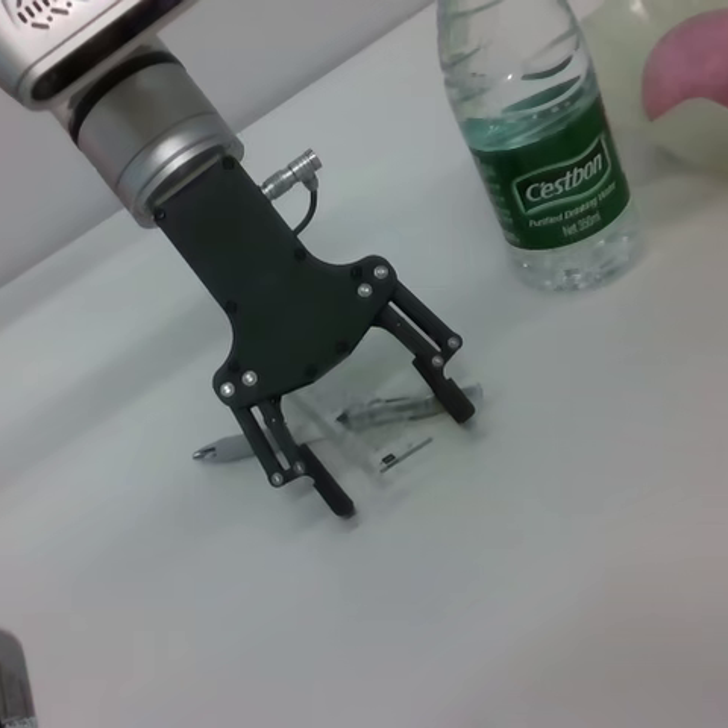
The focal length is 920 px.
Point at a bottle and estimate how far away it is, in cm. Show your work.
Location: (552, 152)
Edges: (472, 156), (606, 117)
Apparent size = sqrt((606 - 472)^2 + (156 - 117)^2) = 140 px
Physical size: about 5.7 cm
Distance from the camera = focal length * physical size / apparent size = 920 * 5.7 / 140 = 37.5 cm
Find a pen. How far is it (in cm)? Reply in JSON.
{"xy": [398, 407], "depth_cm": 42.1}
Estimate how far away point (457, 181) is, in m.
0.570
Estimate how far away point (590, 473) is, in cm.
34.6
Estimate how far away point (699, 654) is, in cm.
27.5
